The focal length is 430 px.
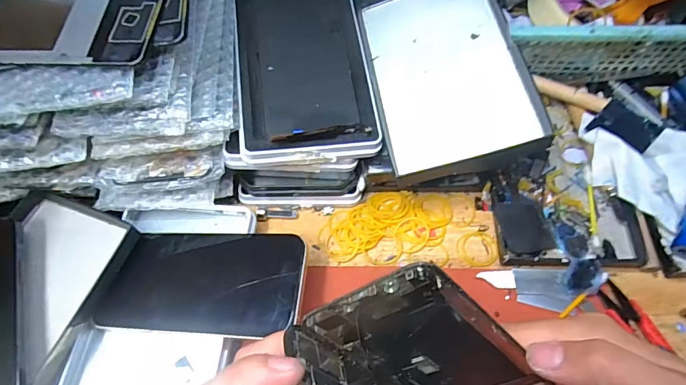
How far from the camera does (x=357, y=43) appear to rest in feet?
1.114

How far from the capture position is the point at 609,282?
1.007 ft

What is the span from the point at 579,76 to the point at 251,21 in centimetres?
28.2

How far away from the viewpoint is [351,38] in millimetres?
342

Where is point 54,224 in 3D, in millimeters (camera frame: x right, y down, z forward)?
(-221, 25, 318)

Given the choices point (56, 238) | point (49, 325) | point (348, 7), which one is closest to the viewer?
point (49, 325)

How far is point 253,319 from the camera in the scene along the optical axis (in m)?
0.261

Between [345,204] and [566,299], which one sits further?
[345,204]

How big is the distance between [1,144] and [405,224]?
0.904ft

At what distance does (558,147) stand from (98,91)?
34.4 centimetres

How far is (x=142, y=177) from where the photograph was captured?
11.74 inches

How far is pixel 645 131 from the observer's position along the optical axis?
0.341 metres

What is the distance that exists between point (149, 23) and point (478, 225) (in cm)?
26.8

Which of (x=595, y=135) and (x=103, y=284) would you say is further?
(x=595, y=135)

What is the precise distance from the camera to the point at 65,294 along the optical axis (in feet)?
0.972

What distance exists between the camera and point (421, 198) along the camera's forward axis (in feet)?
1.150

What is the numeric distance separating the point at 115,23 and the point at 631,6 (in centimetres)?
39.4

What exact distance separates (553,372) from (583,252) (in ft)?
0.493

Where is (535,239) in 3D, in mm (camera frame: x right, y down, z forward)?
(139, 35, 314)

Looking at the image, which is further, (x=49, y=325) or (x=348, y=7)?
(x=348, y=7)

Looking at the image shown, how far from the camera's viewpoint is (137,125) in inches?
10.68

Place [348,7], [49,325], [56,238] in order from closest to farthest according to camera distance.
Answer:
[49,325]
[56,238]
[348,7]

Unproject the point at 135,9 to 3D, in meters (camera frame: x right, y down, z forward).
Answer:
(-0.128, -0.113, 0.263)
